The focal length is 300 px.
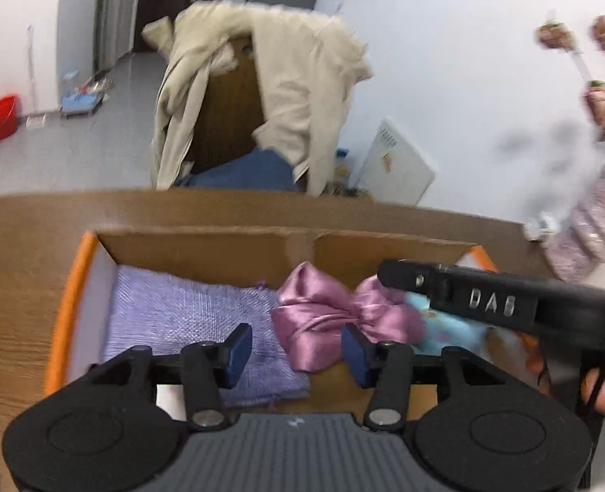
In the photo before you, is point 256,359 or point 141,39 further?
point 141,39

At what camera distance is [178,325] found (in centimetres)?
16.7

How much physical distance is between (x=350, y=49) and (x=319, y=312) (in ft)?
2.412

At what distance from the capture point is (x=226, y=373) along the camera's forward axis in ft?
0.301

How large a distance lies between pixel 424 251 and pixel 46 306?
13.09 inches

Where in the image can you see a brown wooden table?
(20, 268)

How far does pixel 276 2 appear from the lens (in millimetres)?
1885

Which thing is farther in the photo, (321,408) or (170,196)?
(170,196)

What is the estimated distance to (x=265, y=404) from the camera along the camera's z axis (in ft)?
0.584

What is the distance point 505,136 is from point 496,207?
20.6 centimetres

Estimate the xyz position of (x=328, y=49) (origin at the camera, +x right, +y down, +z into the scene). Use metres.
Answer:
(0.069, -0.505, 0.654)

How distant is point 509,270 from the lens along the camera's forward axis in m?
0.389

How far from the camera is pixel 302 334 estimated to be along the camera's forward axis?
19.0cm

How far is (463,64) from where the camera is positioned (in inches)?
29.93

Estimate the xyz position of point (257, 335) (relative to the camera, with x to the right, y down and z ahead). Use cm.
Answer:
(-3.0, 6.0, 19.4)

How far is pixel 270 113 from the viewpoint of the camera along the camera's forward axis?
0.729 meters

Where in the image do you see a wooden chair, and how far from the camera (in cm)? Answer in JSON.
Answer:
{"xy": [235, 119], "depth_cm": 73.8}

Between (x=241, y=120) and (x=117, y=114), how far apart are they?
71.26 inches

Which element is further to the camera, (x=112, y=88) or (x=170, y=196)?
(x=112, y=88)

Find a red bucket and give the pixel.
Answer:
[2,115]

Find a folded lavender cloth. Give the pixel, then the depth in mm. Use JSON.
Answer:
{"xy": [186, 306], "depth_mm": 177}

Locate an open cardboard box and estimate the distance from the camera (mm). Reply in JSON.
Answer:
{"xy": [201, 249], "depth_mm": 197}

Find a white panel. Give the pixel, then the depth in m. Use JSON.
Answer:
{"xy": [400, 163], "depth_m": 1.107}
